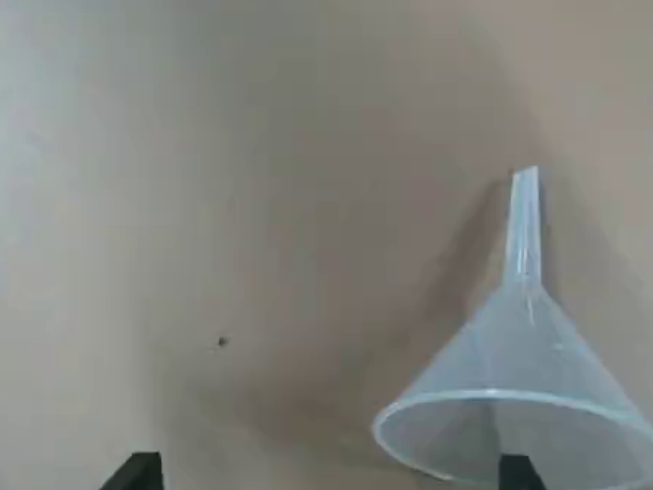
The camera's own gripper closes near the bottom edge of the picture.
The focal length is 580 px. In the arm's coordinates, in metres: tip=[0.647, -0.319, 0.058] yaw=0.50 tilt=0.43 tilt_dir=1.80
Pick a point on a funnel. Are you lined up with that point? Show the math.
Funnel: at (516, 387)
Spot straight below the gripper: (325, 462)
Error right in the picture ≈ 0.060 m
Error up in the picture ≈ 0.025 m
Picture right, in the arm's axes = (cos(yaw), sin(yaw)) = (cos(0.50), sin(0.50)) = (0.878, 0.479)
Picture up, in the arm's axes = (-sin(yaw), cos(yaw)) = (-0.479, 0.878)
Move = error right * picture right + error up * picture up = 0.060 * (0.878, 0.479) + 0.025 * (-0.479, 0.878) = (0.041, 0.051) m
New position = tip + move = (0.647, -0.319) + (0.041, 0.051) = (0.688, -0.268) m
Distance to move = sqrt(0.041^2 + 0.051^2) = 0.065 m
Lined up (within 0.02 m)? 0.065 >= 0.02, so no
